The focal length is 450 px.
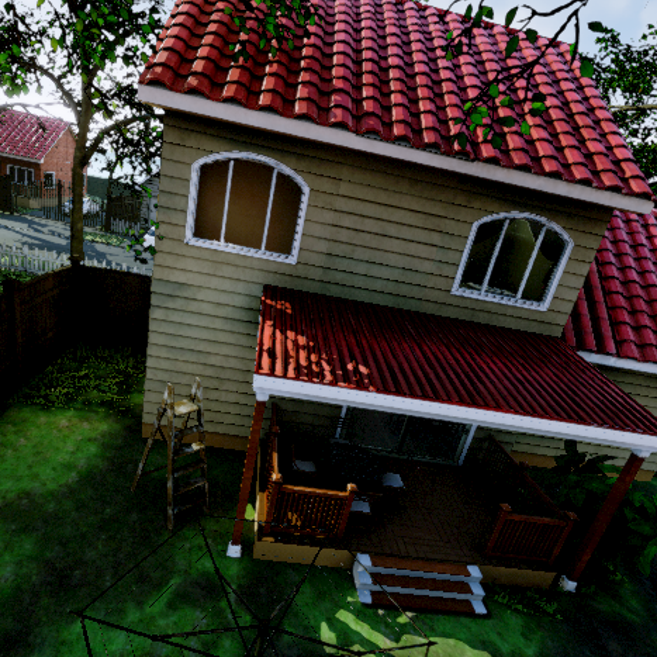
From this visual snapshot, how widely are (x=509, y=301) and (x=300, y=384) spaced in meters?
5.33

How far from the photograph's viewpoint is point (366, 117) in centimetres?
757

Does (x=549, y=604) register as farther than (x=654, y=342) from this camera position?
No

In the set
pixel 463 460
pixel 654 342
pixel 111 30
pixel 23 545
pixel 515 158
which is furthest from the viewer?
pixel 654 342

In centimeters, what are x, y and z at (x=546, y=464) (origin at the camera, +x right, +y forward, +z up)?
(561, 1176, -358)

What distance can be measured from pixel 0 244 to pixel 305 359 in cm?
2477

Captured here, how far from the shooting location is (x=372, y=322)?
7.85m

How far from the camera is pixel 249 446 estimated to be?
19.8 feet

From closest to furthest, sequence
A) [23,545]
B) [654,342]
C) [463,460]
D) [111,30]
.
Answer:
[23,545] < [111,30] < [463,460] < [654,342]

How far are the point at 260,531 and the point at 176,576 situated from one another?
53.9 inches

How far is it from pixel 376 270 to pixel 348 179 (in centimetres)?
166

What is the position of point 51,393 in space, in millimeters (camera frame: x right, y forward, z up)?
(-6356, 9793, -1494)

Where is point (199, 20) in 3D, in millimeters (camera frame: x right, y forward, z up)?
(-2263, 8209, 5250)

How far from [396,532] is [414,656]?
1.96m

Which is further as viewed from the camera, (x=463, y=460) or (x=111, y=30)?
(x=463, y=460)

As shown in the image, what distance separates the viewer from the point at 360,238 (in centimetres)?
837

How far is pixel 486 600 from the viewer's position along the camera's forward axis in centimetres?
687

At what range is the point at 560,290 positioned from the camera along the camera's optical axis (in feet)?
30.0

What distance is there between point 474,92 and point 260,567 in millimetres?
9020

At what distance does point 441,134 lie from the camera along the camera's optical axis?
788cm

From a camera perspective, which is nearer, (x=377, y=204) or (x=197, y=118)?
(x=197, y=118)

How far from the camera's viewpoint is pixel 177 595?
562 centimetres

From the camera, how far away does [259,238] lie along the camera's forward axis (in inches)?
437
